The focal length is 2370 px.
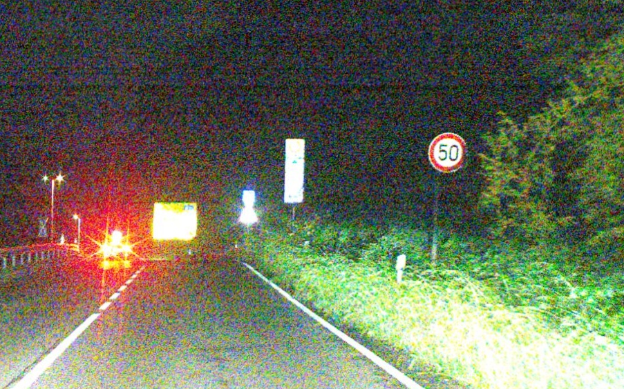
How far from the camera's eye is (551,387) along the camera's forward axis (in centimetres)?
1771

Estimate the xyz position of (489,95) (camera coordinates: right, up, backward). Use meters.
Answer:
(2.94, 1.63, -39.40)

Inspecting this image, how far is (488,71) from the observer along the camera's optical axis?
39835mm

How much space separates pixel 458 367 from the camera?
932 inches

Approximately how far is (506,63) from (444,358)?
13.1 m

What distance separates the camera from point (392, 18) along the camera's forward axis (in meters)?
68.1

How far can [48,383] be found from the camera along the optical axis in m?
22.2

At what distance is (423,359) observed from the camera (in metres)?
26.0

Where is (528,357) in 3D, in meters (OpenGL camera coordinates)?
(1.81, -1.36, -19.80)

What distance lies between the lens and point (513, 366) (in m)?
19.8

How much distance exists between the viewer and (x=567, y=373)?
18.1 metres

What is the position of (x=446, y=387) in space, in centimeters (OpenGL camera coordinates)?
(121, -174, -2146)

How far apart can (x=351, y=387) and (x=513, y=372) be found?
2.21 metres

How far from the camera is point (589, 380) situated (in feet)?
54.6
